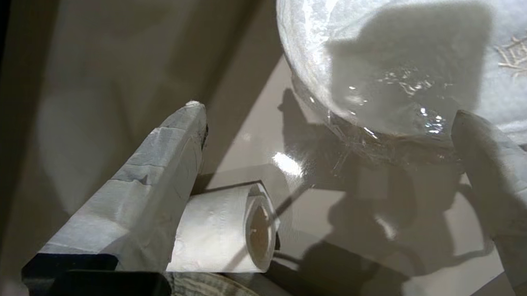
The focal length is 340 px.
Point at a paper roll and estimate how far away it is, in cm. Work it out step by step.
Pixel: (227, 230)
Edge pixels: (220, 271), (221, 190)
Size in the image = √((221 − 220)² + (271 − 190)²) = 81 px
Real size ≈ 6.3 cm
Depth = focal length × real size ÷ size in the image = 340 × 6.3 ÷ 81 = 26.4 cm
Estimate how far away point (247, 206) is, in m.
0.261
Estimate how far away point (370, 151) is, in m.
0.249
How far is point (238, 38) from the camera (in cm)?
25.2
